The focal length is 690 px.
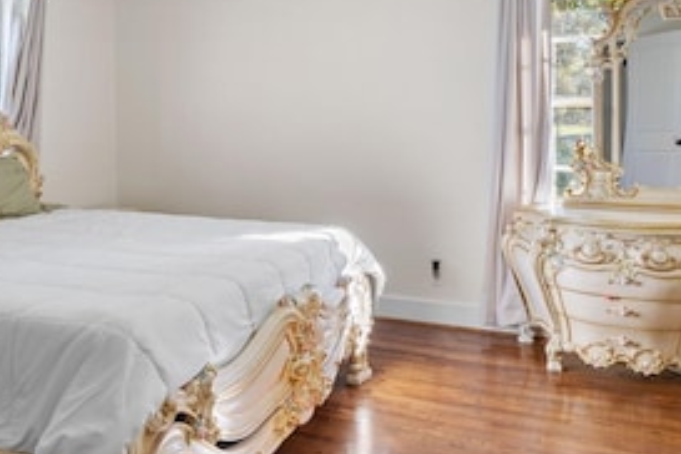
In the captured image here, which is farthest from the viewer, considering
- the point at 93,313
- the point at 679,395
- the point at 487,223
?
the point at 487,223

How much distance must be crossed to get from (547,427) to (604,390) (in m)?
0.61

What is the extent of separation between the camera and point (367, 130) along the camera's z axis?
4565 mm

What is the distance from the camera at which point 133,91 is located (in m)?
5.07

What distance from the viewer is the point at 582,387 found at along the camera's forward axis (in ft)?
12.1

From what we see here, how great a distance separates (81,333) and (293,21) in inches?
129

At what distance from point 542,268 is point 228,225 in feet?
5.35

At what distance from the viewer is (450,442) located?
9.86ft

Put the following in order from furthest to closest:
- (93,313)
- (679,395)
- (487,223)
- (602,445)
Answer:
1. (487,223)
2. (679,395)
3. (602,445)
4. (93,313)

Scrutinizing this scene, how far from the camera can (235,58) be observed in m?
4.78

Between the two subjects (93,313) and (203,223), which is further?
(203,223)

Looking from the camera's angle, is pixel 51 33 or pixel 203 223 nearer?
pixel 203 223

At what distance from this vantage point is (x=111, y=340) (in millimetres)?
1800

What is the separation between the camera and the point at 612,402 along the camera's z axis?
3.52m

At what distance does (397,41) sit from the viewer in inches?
173

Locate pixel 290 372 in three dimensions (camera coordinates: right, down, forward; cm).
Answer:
(-20, 52, 262)

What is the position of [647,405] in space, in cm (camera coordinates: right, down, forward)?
(135, 77, 351)

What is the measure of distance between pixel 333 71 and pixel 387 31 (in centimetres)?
45

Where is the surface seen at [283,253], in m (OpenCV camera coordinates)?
(-0.25, 0.09, 2.81)

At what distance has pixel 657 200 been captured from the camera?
154 inches

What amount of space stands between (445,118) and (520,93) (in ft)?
1.59

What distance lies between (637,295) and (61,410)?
2.78 metres
